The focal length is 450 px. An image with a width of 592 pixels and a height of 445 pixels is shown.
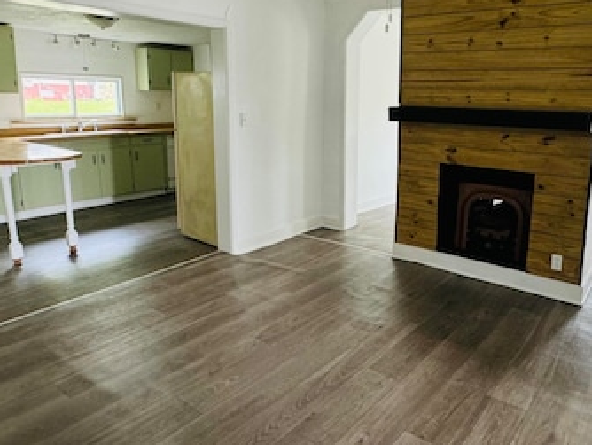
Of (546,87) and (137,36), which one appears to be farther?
(137,36)

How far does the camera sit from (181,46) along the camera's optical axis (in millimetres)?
7049

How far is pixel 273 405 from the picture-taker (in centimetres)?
234

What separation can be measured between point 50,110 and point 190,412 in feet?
18.0

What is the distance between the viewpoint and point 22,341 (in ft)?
10.2

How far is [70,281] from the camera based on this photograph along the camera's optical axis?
4016mm

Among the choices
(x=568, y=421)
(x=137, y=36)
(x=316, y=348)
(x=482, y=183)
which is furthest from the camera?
(x=137, y=36)

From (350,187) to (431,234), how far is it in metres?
1.36

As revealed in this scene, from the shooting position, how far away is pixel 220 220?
4.50 metres

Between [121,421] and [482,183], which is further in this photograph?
[482,183]

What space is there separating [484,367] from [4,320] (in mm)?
3104

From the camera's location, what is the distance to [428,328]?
292 centimetres

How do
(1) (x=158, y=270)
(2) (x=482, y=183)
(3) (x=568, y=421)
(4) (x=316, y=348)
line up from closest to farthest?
1. (3) (x=568, y=421)
2. (4) (x=316, y=348)
3. (2) (x=482, y=183)
4. (1) (x=158, y=270)

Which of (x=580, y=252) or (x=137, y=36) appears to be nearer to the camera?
(x=580, y=252)

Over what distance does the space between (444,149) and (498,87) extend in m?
0.69

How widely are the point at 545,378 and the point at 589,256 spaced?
1320 mm

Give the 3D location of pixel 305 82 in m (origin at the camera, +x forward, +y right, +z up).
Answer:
(4.65, 0.15, 1.52)

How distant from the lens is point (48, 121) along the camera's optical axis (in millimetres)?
6418

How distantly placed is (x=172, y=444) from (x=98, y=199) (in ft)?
16.2

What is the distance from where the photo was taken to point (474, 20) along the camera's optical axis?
312 cm

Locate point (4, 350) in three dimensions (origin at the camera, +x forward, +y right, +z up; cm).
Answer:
(302, -164, -71)

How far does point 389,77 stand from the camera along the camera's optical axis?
583 cm

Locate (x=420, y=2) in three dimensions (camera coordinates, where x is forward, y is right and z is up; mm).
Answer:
(3404, 1058, 1838)
